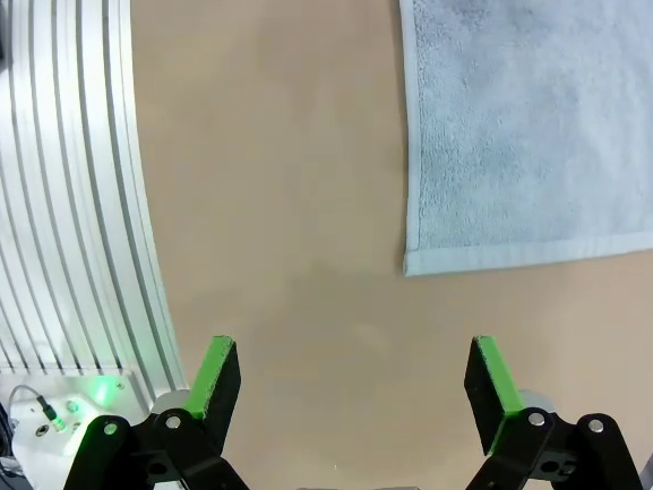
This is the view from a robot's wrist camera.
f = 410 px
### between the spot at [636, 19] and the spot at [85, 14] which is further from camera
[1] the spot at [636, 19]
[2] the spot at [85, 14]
2

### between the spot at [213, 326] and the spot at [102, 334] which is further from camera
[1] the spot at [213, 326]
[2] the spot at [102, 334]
2

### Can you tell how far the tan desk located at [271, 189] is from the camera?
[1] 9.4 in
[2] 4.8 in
1

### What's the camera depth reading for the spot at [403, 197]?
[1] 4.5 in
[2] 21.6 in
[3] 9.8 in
3

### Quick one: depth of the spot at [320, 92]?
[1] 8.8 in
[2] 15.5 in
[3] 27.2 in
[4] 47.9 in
1

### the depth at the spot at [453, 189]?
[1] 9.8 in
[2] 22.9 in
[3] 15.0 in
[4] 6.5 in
1

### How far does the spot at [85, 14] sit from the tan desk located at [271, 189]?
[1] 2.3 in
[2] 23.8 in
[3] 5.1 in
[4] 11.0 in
4

